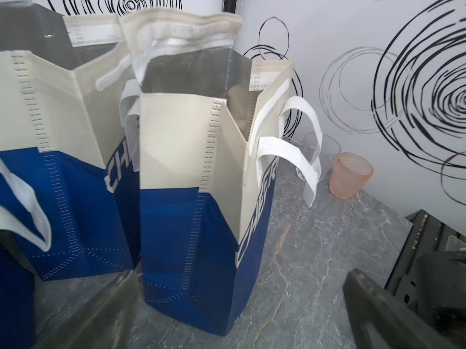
how far r the fingers from the bag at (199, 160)
[centimetres] Reply in plain English. Answer: Estimated at 9.2cm.
Is the gripper more to the left than the pink cup is? Yes or no? Answer: Yes.
Estimate the distance between the camera and the pink cup. [centimetres] Reply in plain English. Answer: Depth: 45.4cm.
